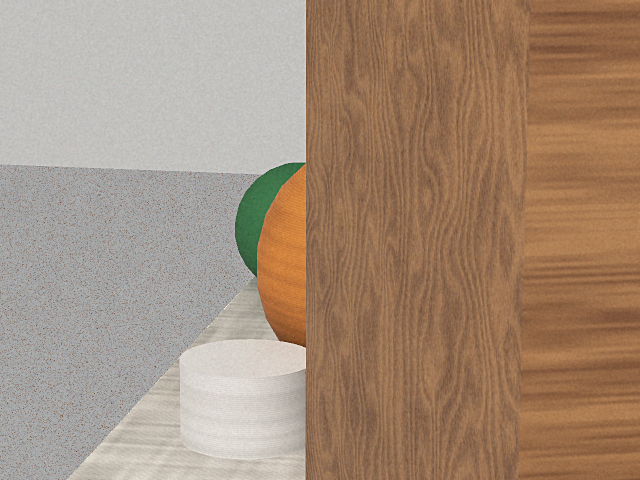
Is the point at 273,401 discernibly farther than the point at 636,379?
Yes

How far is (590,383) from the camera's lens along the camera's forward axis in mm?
232

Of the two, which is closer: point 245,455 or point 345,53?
point 345,53

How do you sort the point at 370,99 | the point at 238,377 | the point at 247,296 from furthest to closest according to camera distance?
the point at 247,296 → the point at 238,377 → the point at 370,99

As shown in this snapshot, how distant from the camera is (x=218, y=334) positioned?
58.3cm

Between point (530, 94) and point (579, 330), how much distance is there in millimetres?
29

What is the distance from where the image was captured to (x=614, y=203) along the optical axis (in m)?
0.227

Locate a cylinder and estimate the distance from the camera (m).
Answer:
[243,399], 0.470 m

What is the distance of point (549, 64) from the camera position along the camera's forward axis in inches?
8.75

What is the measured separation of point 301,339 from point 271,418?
1.47 inches

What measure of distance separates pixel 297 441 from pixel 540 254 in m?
0.257

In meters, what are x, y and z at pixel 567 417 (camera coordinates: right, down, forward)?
(0.030, 0.021, 0.232)

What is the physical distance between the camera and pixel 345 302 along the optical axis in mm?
346

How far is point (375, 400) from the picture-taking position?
322 millimetres

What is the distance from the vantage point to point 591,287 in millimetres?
229

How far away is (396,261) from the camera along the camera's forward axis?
301mm

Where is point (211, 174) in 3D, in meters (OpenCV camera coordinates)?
(-0.286, -0.173, 5.122)
